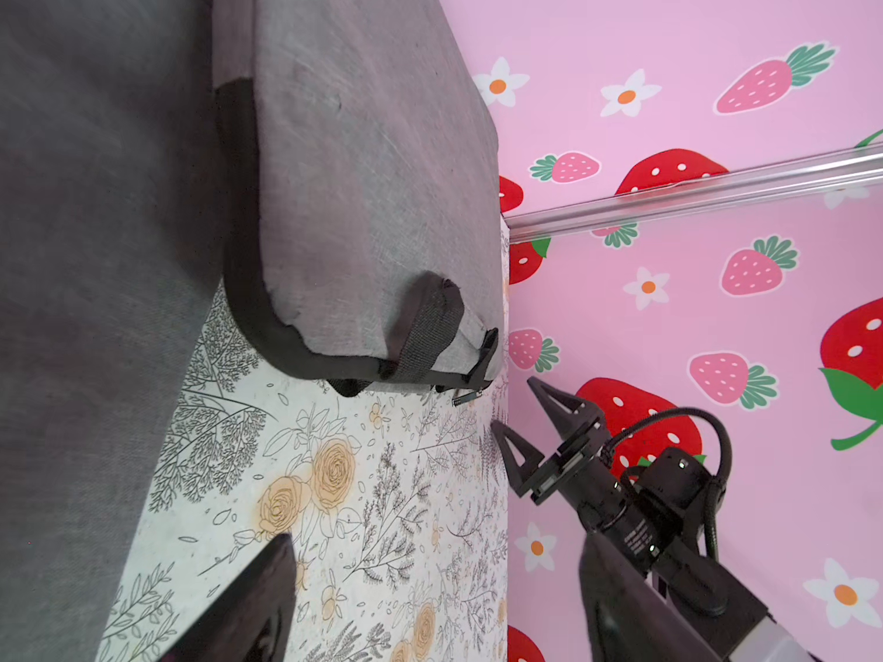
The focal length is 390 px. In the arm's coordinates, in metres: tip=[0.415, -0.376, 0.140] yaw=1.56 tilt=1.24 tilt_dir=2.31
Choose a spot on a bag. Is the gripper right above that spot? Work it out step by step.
Bag: at (364, 276)
Going straight down, the gripper lands at: (142, 504)
Gap right in the image ≈ 0.038 m
Gap up in the image ≈ 0.086 m
Image right, in the arm's axes = (cos(yaw), sin(yaw)) = (cos(1.56), sin(1.56)) = (0.011, 1.000)
Image up, in the arm's axes = (-sin(yaw), cos(yaw)) = (-1.000, 0.011)
Move = gap right * image right + gap up * image up = 0.038 * (0.011, 1.000) + 0.086 * (-1.000, 0.011) = (-0.086, 0.039) m
Target = tip + move = (0.415, -0.376) + (-0.086, 0.039) = (0.329, -0.337) m
Distance to move = sqrt((-0.086)^2 + 0.039^2) = 0.094 m
Lined up (within 0.02 m)? 0.094 >= 0.02, so no
